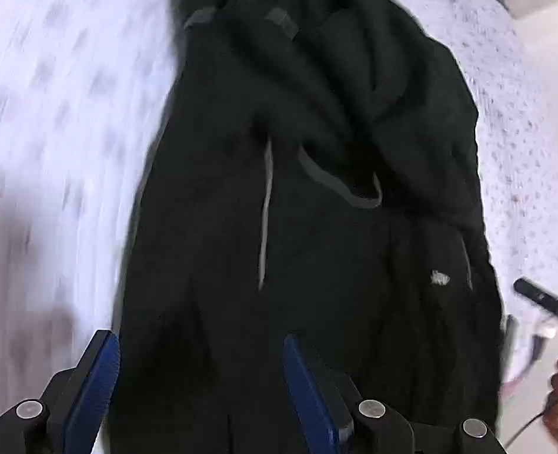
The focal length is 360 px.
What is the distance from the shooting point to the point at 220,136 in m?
0.257

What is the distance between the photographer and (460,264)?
35.1 centimetres

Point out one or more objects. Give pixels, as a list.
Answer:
- large black jacket (307, 217)

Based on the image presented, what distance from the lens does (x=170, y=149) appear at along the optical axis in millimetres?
244

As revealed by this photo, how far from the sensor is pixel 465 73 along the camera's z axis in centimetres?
72.4

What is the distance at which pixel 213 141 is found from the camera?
25.5cm

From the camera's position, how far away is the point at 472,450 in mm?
64

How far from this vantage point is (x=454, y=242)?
14.01 inches
